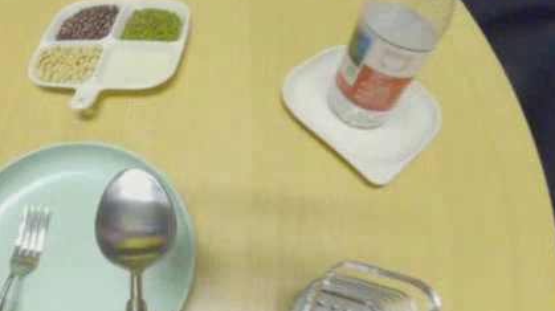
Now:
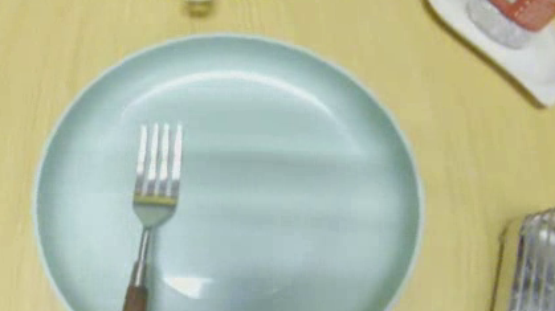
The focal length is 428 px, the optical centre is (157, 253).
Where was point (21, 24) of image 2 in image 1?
out of view
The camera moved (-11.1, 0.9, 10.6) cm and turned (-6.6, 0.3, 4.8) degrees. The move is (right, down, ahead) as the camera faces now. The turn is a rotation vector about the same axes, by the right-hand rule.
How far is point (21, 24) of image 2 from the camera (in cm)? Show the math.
Same point in image 1: out of view, so can't triangulate
Depth ≈ 27.0 cm
